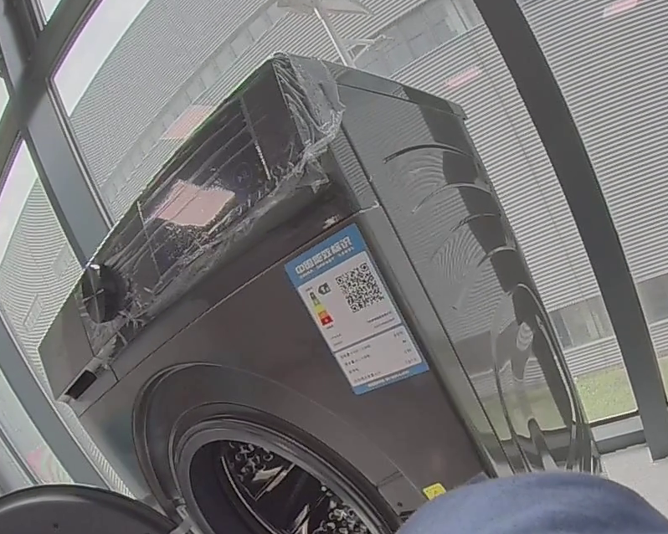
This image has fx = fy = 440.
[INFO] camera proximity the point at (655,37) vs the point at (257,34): the point at (655,37)
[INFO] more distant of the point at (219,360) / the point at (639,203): the point at (639,203)
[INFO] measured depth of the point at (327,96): 306 mm
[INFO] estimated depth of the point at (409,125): 412 mm
